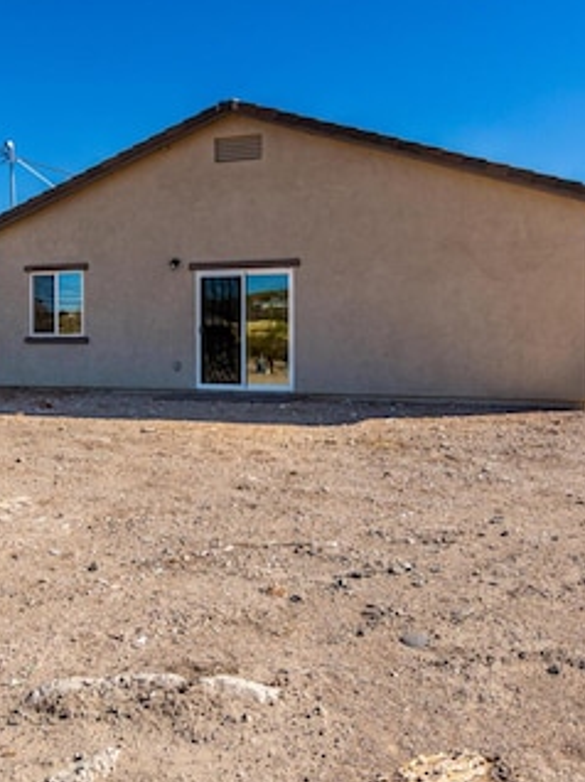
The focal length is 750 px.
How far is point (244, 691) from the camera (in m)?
2.666
